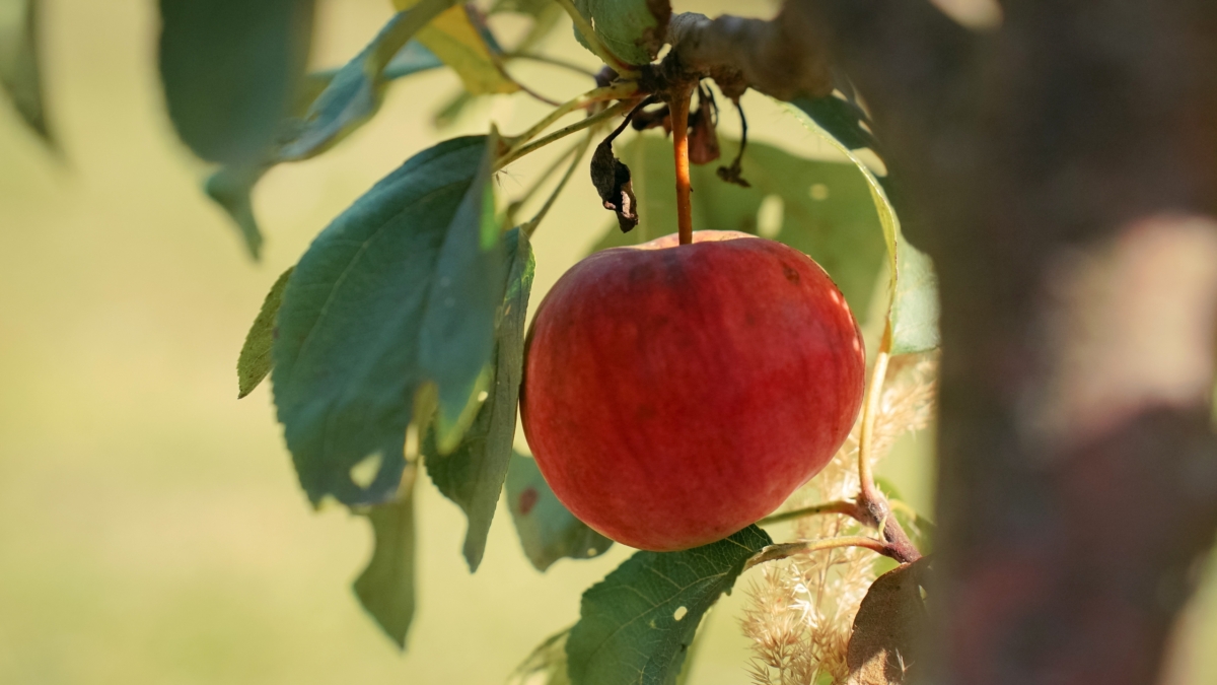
The estimated length of the thin twig at column 815, row 547 is 30 millimeters.
The estimated length of the leaf stem at column 872, row 416 is 40 millimeters.
The estimated length of the green leaf at column 388, row 322 is 68 millimeters.
The estimated length of the apple stem at column 682, row 161 is 33 millimeters.
The green leaf at column 388, row 322 measures 37 millimeters across.
Of the thin twig at column 815, row 547 and the green leaf at column 388, row 322, the one farther from the camera is the thin twig.
The actual distance between the leaf stem at column 872, row 416 and the green leaf at column 388, row 322 is close to 130 millimeters.
Edge to edge, the apple stem at column 682, row 161 spans 2 millimeters.
